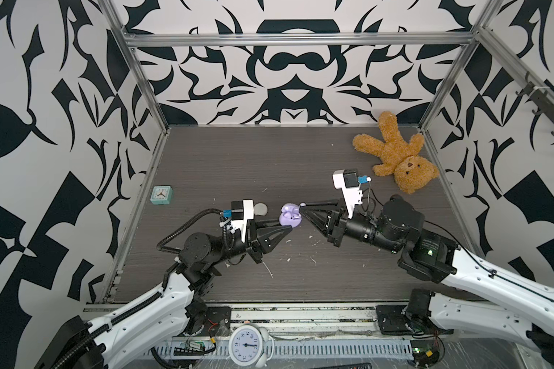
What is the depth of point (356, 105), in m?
1.220
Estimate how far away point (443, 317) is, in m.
0.610
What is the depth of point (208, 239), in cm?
54.7
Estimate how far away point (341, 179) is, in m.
0.533
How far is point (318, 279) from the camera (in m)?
0.833
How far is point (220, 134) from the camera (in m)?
1.232
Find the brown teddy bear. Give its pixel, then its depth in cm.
(413, 173), 98.1 cm
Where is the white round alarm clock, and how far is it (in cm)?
(249, 344), 69.7 cm
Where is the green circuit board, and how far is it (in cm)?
(425, 353), 71.6 cm
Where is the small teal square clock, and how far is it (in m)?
(162, 194), 0.990 m
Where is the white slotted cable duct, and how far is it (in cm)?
(282, 348), 72.0 cm
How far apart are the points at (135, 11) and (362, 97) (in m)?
0.898
